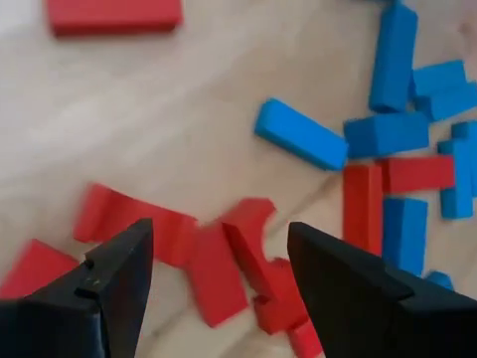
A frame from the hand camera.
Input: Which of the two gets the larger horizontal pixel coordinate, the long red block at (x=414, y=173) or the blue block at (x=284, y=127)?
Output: The long red block
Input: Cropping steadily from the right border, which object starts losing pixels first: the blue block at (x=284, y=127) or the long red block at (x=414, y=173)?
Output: The long red block
